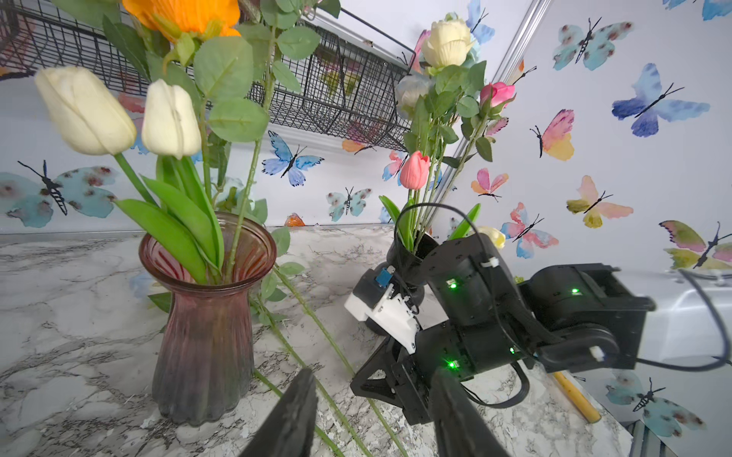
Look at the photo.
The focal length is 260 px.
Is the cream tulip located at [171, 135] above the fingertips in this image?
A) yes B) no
A
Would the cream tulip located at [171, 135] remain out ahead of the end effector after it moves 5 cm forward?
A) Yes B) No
A
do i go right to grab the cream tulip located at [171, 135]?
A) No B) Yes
A
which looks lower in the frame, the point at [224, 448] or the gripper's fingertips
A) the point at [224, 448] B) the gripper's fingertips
A
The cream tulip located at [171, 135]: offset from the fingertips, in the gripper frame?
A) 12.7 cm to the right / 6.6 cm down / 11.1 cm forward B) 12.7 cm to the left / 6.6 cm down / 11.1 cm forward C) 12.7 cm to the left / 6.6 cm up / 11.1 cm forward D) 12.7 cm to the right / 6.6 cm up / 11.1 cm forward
C
